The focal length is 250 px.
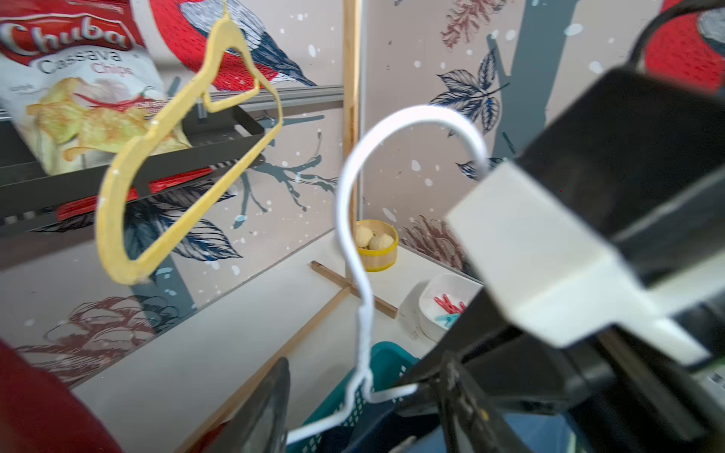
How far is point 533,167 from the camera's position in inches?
2.13

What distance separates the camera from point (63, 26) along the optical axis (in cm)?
32.7

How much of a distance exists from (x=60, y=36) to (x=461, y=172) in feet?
2.475

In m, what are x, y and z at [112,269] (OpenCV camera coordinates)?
(-0.118, 0.021, 0.121)

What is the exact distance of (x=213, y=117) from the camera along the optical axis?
0.484 metres

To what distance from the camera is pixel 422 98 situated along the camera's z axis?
679 millimetres

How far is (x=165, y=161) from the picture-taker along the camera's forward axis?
35.0 centimetres

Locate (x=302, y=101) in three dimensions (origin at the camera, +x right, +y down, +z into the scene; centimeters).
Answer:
(-14.3, -27.7, 62.7)

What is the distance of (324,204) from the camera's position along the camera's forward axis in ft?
2.944

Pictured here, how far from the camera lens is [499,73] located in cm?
55.3

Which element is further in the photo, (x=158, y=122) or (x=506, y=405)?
(x=158, y=122)

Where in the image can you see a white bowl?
(428, 310)

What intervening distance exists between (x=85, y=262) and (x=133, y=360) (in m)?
0.195

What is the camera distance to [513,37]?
20.36 inches

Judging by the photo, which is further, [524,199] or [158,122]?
[158,122]

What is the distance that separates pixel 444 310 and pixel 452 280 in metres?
0.070

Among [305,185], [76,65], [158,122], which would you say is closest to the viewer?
[158,122]

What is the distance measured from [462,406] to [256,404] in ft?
0.185
